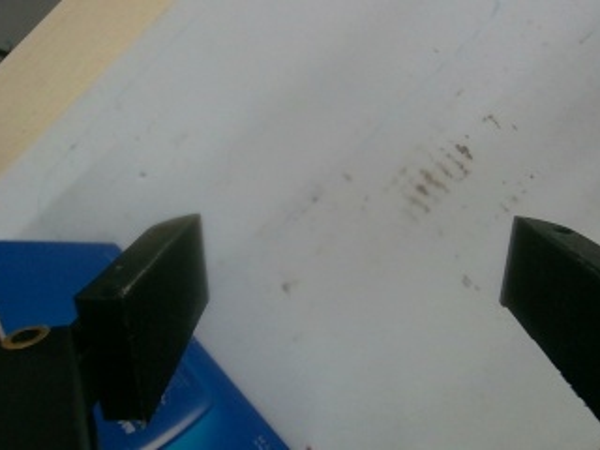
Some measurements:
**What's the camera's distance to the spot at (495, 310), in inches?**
About 12.3 in.

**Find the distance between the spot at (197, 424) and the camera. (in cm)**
About 26.0 cm.

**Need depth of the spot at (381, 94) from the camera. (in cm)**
About 33.1 cm.

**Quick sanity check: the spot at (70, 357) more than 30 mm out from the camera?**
Yes.

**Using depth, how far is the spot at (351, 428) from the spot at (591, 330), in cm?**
About 29.1 cm.

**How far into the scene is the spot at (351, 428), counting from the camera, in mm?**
About 325 mm.

